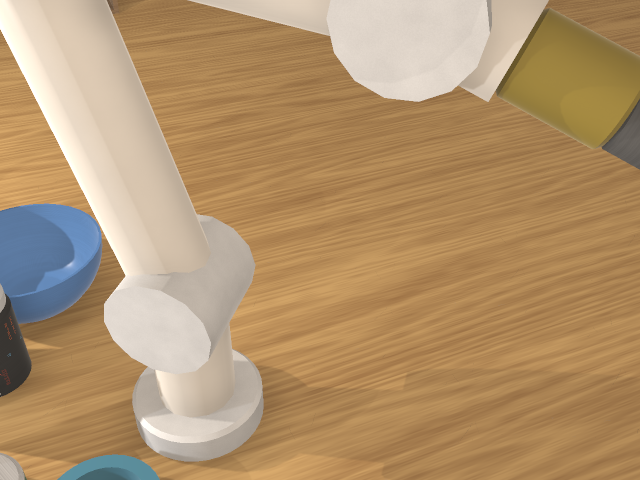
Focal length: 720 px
The distance of the spot at pixel 227,49 from the bowl at 47,258 is about 71 cm.
Along the camera's viewing axis, the spot at pixel 615,104 is 42 cm out.
The camera is separated from the bowl at 47,258 by 89 cm.
